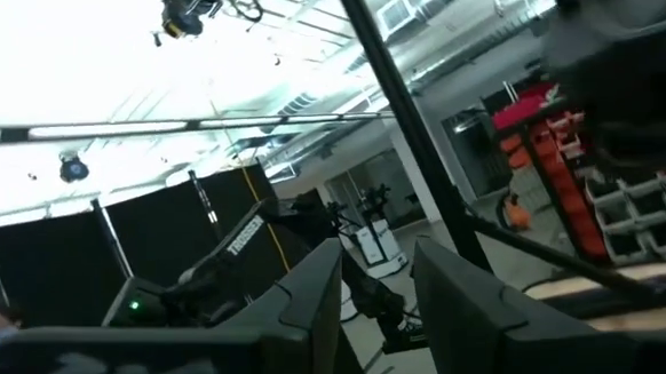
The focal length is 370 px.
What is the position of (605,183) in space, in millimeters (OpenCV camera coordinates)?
(1383, -18, 1825)

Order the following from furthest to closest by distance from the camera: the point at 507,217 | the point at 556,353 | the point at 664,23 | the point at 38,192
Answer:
the point at 507,217 → the point at 38,192 → the point at 664,23 → the point at 556,353

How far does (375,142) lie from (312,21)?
2046 millimetres

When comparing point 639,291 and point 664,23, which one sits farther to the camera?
point 639,291

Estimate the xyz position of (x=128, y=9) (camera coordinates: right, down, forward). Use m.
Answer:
(-1.288, -1.121, 2.342)

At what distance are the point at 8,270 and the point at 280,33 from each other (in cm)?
251.6

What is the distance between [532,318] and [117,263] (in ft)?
6.934

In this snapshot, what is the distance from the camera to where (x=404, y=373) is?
2.268m

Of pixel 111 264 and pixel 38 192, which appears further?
pixel 38 192

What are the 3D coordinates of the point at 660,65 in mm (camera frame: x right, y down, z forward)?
(176, -65, 193)

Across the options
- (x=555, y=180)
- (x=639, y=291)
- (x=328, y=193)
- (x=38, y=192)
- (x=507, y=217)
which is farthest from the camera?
(x=328, y=193)

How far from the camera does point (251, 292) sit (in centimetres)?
216.0

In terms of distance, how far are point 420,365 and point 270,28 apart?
2.784 meters

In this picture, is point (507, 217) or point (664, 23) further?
point (507, 217)

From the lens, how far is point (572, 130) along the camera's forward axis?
1928 millimetres

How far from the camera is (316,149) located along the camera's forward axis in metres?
5.239

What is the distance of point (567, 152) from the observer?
1.996 m

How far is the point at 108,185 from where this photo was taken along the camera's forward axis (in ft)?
12.262

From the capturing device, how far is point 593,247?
2.007 metres

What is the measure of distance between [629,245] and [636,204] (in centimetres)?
21.2

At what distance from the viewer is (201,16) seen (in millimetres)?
2523

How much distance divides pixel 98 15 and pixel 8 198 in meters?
2.128

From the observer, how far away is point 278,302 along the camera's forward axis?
0.220 ft
